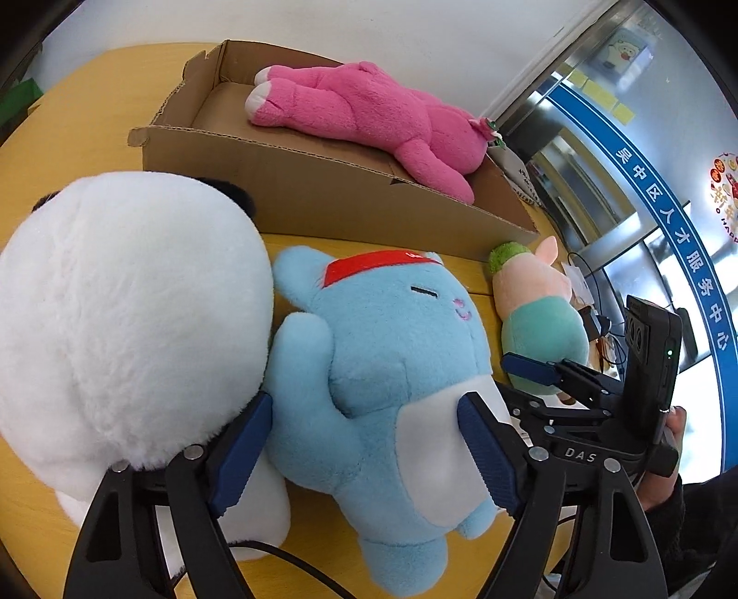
[request] Which is nearer to the camera, would you say: point (529, 349) or point (293, 452)?
Options: point (293, 452) | point (529, 349)
[reply] point (293, 452)
[request] Compare the depth of point (424, 438) and point (408, 106); which is closer to the camera?
Options: point (424, 438) | point (408, 106)
[reply] point (424, 438)
[request] Looking at this photo, what's the depth of point (513, 134)?
Options: 381 mm | 824 mm | 3851 mm | 1782 mm
[reply] 824 mm
[request] Estimate the camera's range to point (284, 468).
Options: 102 mm | 208 mm
[reply] 102 mm
[request] Please compute the straight-line distance between point (293, 452) and point (514, 408).
Options: 138 mm | 73 mm | 261 mm
[reply] 138 mm
[request] What's the range from the camera to point (514, 408)?
Options: 158 mm | 269 mm
[reply] 158 mm
[request] Can you estimate how far point (529, 349) is from point (513, 134)?
Options: 514 mm | 1034 mm
[reply] 1034 mm
